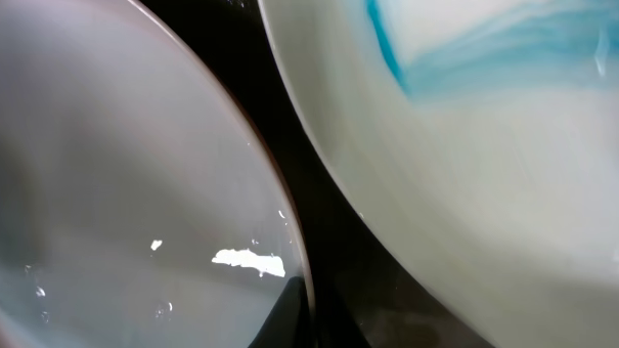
Which has the larger depth value, pixel [186, 322] or the smeared plate @ [478, 141]? -> pixel [186, 322]
whats closer to the camera pixel [114, 188] or pixel [494, 331] -> pixel [494, 331]
Roughly how far is the smeared plate @ [478, 141] from the white plate @ [109, 192] in the actual scene, in cm? -> 11.9 centimeters
I need the actual distance from pixel [114, 188] to pixel [246, 298], not the on-screen one. I need it in cm. -> 6.1 centimeters
Estimate the camera's range to the white plate @ [109, 192]. I need it in cm. -> 11.8 centimeters
